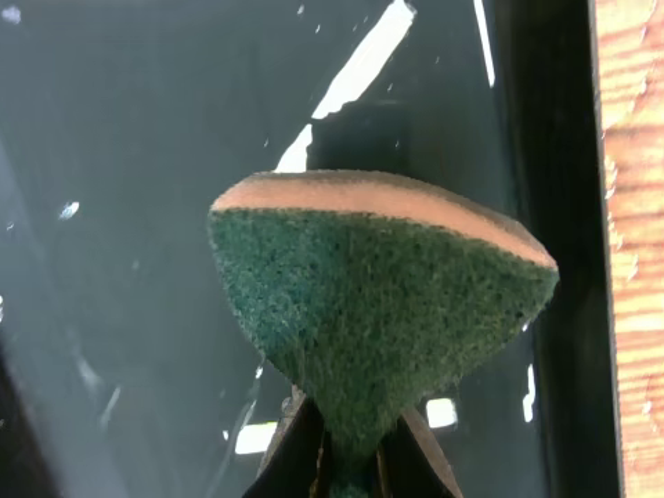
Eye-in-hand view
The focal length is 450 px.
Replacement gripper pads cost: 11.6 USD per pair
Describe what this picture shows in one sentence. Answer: A gripper pinches a green and orange sponge over a dark, shiny surface with white reflections, with a wood-grain surface along the right edge.
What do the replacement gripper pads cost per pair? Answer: The replacement gripper pads cost 11.6 USD per pair.
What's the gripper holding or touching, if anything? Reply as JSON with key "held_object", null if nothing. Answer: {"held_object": "sponge"}
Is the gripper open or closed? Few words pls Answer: Closed on an object
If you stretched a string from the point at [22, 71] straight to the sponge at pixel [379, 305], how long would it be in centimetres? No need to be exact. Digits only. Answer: 13
